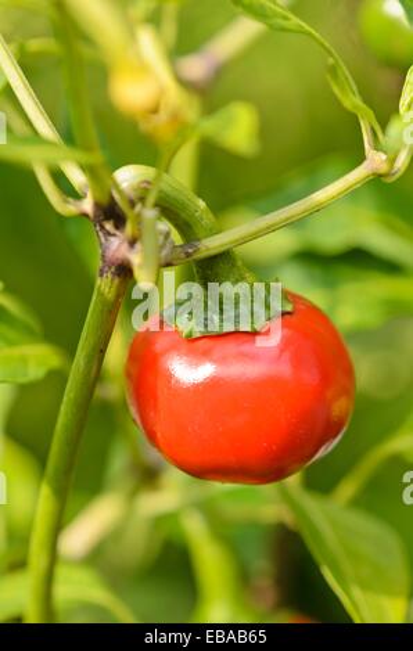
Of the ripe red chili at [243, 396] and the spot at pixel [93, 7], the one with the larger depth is the ripe red chili at [243, 396].
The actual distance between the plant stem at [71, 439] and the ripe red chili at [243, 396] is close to 2.4 centimetres.
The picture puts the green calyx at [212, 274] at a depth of 26.2 centimetres.
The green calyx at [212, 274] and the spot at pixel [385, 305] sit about 9.4 centimetres from each other.
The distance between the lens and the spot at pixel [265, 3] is 24.8 centimetres.
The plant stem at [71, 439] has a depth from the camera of 25.2 centimetres.
